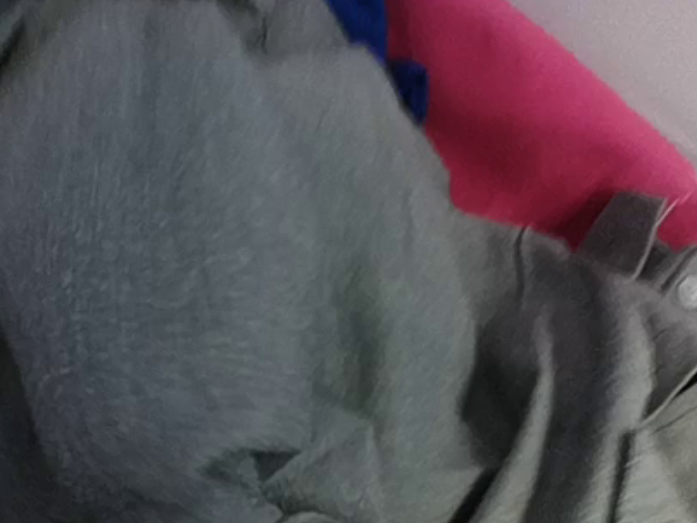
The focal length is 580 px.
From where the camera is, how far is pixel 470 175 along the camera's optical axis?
25.8 cm

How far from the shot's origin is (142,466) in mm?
80

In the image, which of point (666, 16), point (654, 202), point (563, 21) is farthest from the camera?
point (563, 21)

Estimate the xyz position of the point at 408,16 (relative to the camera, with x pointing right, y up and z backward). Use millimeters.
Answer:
(25, 102, -228)

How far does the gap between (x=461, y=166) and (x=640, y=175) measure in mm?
81

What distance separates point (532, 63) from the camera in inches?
8.77

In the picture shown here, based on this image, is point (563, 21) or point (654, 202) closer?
point (654, 202)

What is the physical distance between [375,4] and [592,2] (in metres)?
0.275

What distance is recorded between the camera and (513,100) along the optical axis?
0.763 ft

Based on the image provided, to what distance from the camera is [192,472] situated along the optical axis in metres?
0.081

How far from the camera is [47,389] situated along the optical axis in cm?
8.1

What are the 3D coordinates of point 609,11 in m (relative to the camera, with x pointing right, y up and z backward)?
(0.206, 0.198, -0.401)

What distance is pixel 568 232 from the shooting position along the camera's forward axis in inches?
9.92

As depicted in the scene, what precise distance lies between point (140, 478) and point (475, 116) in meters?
0.209

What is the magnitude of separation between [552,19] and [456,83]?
0.848ft

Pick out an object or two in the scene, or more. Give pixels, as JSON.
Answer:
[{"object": "plain button", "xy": [690, 290]}]

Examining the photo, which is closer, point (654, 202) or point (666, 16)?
point (654, 202)

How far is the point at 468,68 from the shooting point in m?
0.233
